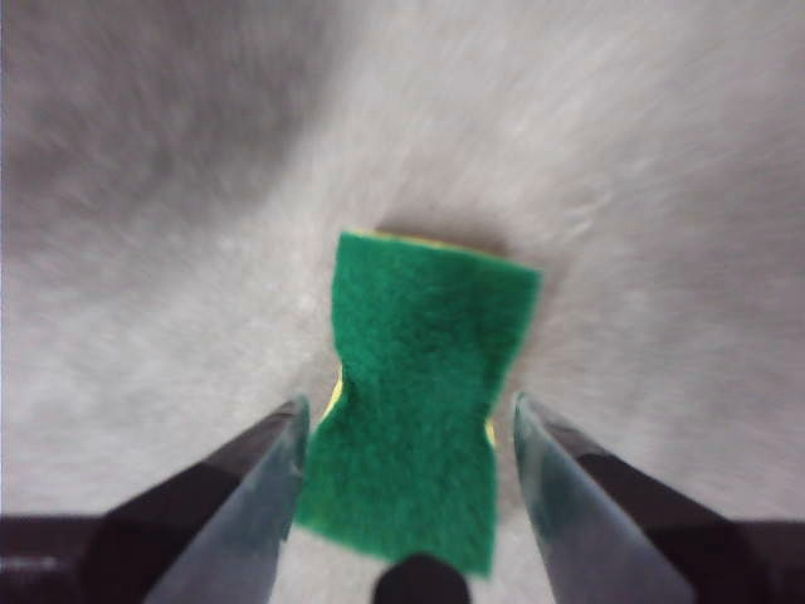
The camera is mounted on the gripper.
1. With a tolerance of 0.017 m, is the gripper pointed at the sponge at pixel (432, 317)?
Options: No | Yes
Yes
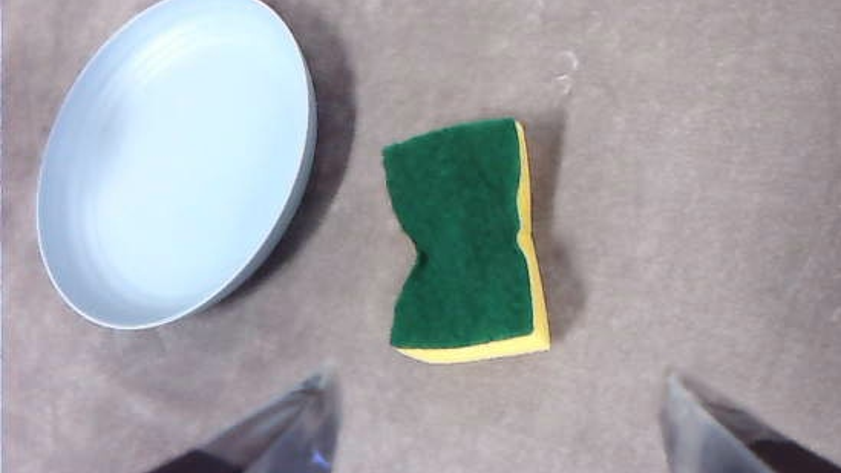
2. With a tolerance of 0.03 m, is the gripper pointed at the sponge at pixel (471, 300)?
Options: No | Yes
No
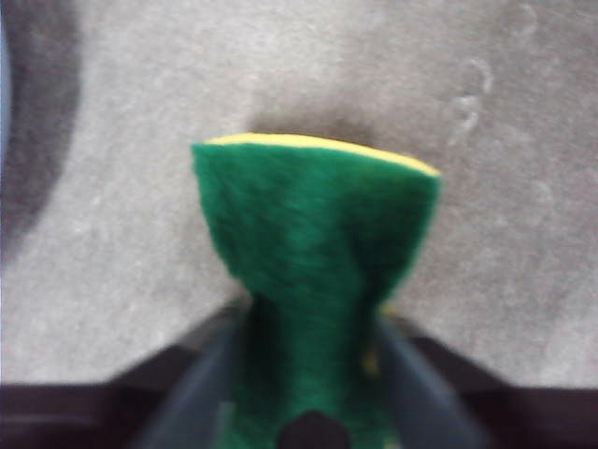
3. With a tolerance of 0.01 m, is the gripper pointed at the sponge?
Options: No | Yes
No
